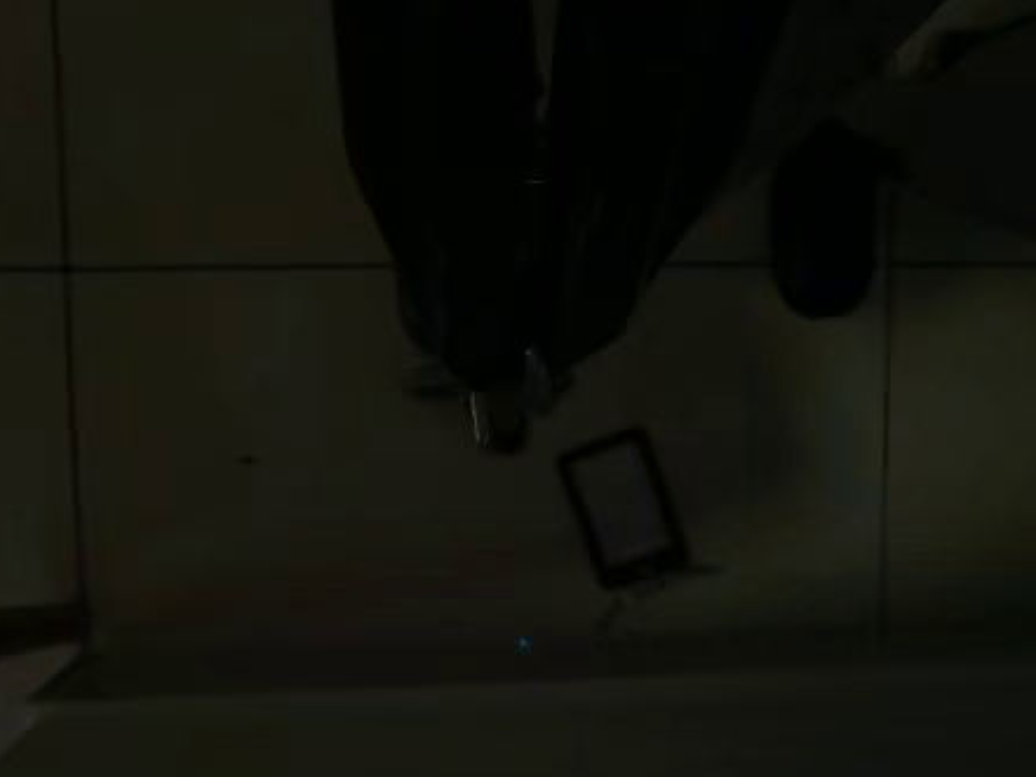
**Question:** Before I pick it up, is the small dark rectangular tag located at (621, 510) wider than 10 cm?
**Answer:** no

